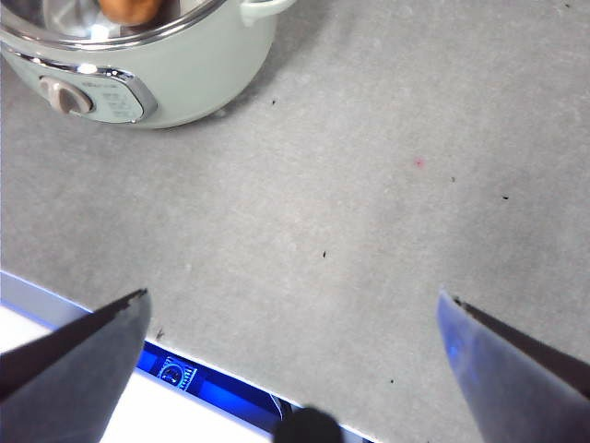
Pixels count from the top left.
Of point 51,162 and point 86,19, point 51,162 is lower.
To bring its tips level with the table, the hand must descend 25.2 cm.
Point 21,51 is 12.5 cm above the table.
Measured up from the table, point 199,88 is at 6.8 cm.
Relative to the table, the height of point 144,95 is 8.9 cm.
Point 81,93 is 9.6 cm above the table.
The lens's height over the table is 38.8 cm.
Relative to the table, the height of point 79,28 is 9.1 cm.
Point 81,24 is 9.0 cm above the table.
